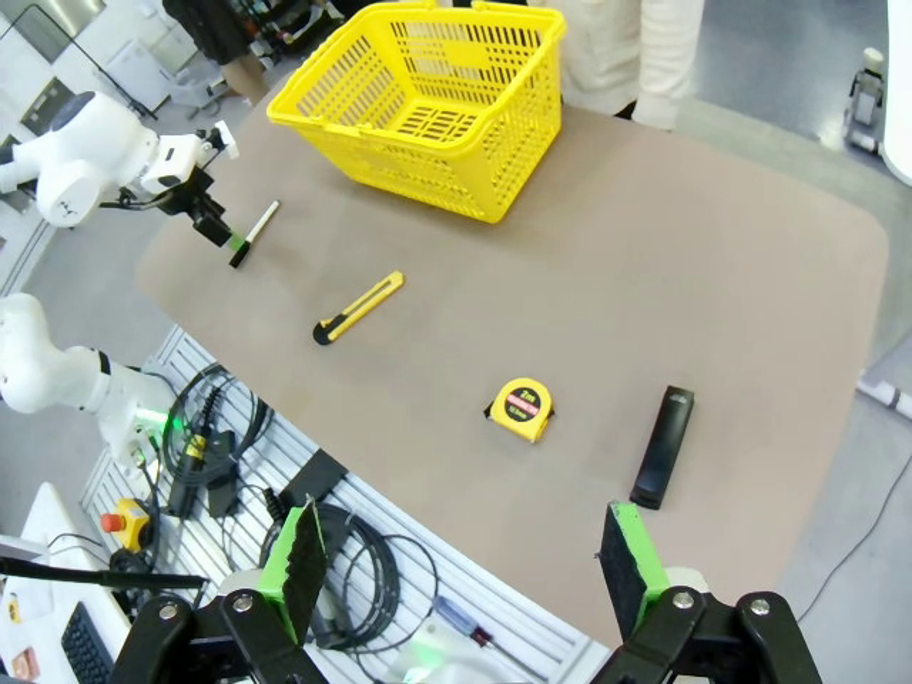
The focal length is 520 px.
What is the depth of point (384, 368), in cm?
63.6
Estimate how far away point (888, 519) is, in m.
1.03
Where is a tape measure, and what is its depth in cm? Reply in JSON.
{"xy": [523, 406], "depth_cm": 53.5}
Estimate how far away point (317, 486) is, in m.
0.75
